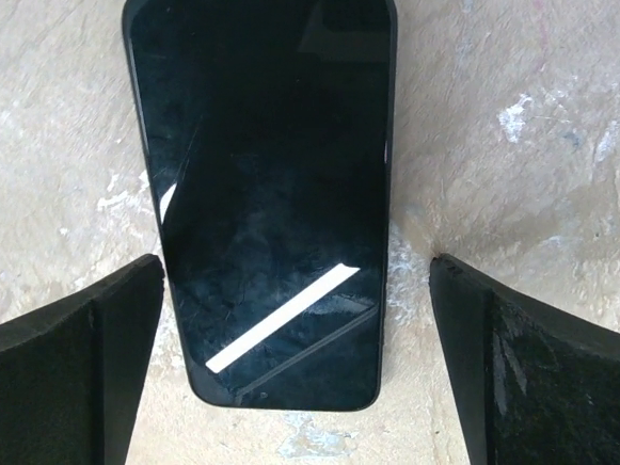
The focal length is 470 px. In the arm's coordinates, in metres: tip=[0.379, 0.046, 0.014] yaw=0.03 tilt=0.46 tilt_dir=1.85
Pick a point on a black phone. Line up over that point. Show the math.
Black phone: pixel (260, 51)
Where the gripper would land: (297, 263)
Error right in the image ≈ -0.009 m
Error up in the image ≈ 0.064 m
Image right, in the arm's axes = (cos(yaw), sin(yaw)) = (cos(0.03), sin(0.03)) = (1.000, 0.030)
Image up, in the arm's axes = (-sin(yaw), cos(yaw)) = (-0.030, 1.000)
Move = error right * image right + error up * image up = -0.009 * (1.000, 0.030) + 0.064 * (-0.030, 1.000) = (-0.011, 0.064) m
New position = tip + move = (0.379, 0.046) + (-0.011, 0.064) = (0.368, 0.110) m
Length of the move = sqrt((-0.011)^2 + 0.064^2) = 0.065 m
Lined up before moving (within 0.02 m)? 0.065 >= 0.02, so no
